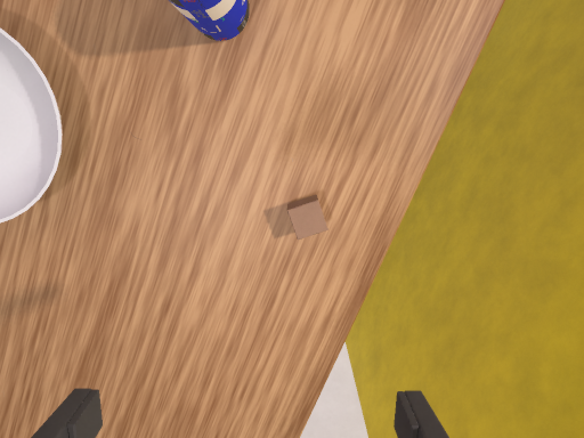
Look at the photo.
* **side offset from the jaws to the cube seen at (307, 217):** 32 mm right.
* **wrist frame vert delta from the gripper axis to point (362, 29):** 167 mm up.
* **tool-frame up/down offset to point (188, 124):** 82 mm up.
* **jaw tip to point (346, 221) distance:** 299 mm.
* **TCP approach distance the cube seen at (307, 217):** 260 mm.
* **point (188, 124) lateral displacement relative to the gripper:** 82 mm left.
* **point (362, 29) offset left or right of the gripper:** 82 mm right.
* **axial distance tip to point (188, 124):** 293 mm.
